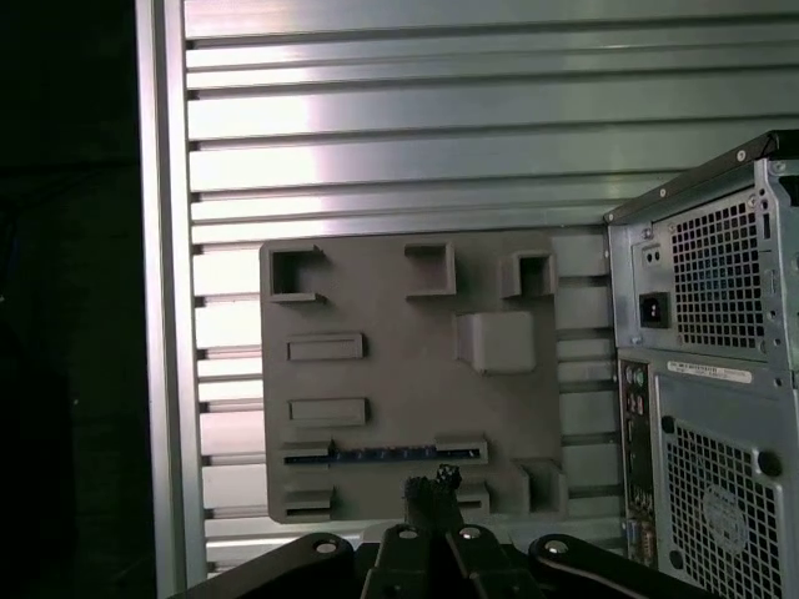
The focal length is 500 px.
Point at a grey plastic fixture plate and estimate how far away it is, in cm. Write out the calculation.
Position in the image: (412, 376)
Edge pixels: (263, 383), (555, 372)
Size in pixels = √((555 − 263)² + (383 − 372)²) = 292 px
Physical size ≈ 21.7 cm
Depth = focal length × physical size ÷ size in pixels = 500 × 21.7 ÷ 292 = 37.2 cm
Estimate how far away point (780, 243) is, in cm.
20.5
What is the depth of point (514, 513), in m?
0.362
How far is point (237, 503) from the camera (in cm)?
36.7
